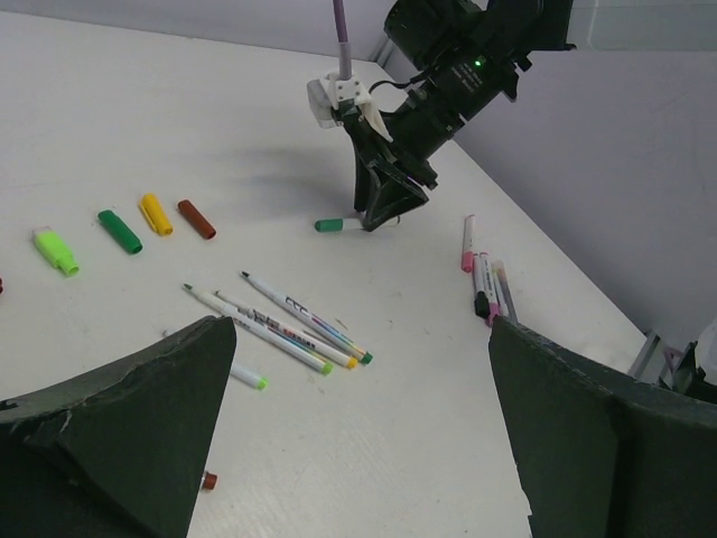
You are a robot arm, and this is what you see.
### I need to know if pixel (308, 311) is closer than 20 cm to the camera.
No.

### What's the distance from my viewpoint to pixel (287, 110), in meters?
0.599 m.

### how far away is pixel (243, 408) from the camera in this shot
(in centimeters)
31.0 cm.

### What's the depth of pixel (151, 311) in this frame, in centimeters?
32.3 cm.

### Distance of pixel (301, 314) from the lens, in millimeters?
379 mm.

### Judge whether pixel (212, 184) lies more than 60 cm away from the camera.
No.

